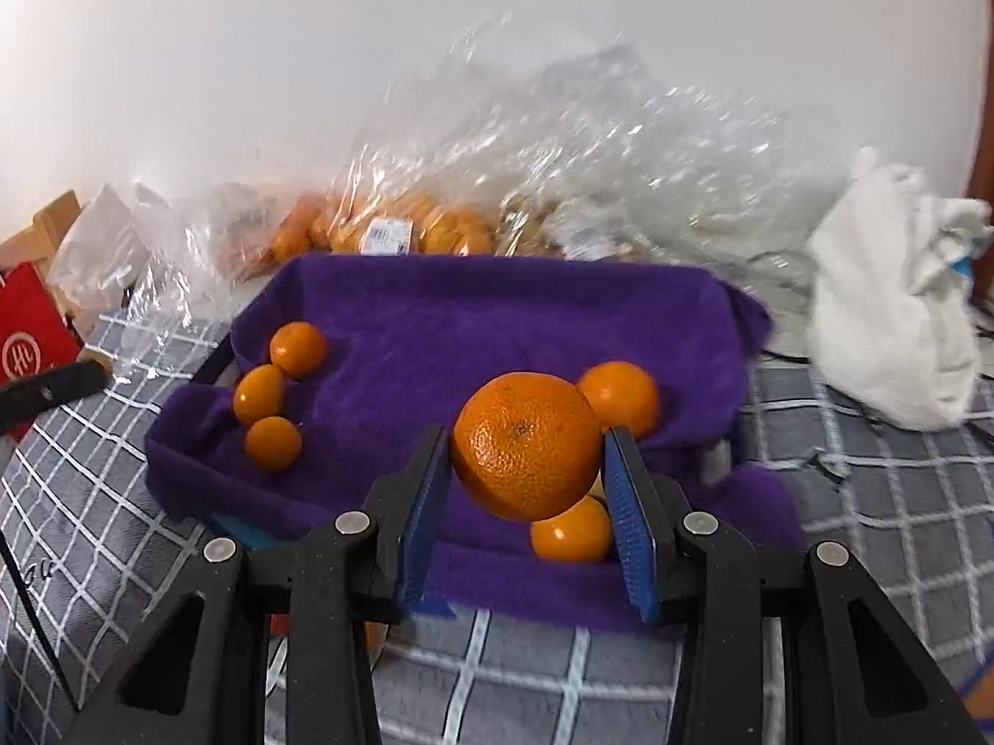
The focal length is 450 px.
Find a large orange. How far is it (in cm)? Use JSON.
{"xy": [527, 440], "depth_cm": 10.6}
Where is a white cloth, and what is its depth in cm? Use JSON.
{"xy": [891, 337], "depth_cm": 18.7}
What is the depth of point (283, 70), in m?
0.40
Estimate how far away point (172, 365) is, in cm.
29.9
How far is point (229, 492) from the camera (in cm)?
17.9
